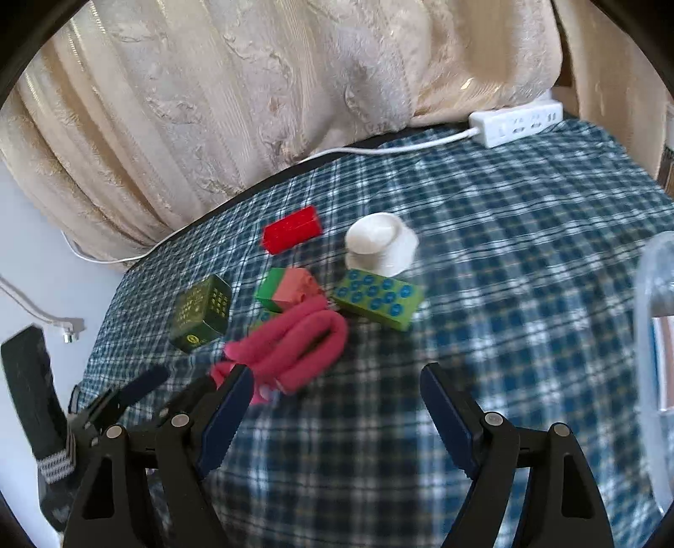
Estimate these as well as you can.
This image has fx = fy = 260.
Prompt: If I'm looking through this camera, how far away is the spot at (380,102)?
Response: 27.4 centimeters

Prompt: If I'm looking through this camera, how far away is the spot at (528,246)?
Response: 16.2 centimeters

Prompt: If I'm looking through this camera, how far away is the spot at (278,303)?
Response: 19.8 centimeters

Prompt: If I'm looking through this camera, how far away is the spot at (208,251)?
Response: 37.2 centimeters

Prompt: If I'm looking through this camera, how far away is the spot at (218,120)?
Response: 32.6 centimeters

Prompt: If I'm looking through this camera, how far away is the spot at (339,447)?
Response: 14.3 centimeters

